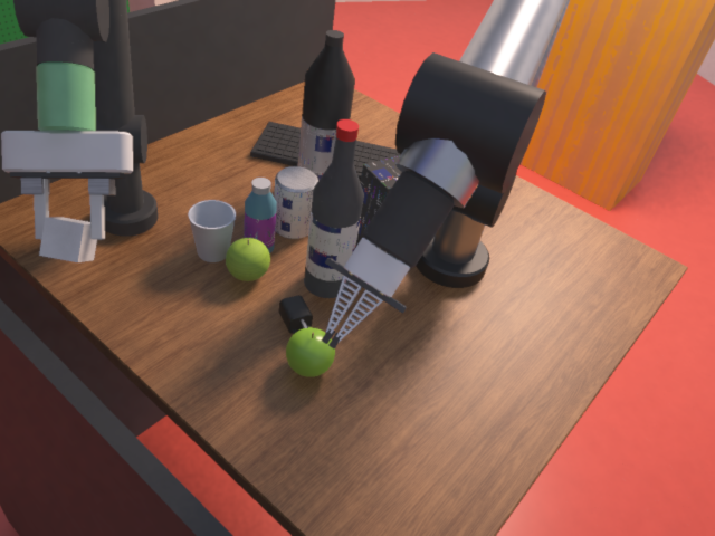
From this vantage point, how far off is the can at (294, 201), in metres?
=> ~1.085 meters
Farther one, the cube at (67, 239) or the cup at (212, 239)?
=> The cup
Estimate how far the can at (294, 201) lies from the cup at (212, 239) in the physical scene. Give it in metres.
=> ~0.152 meters
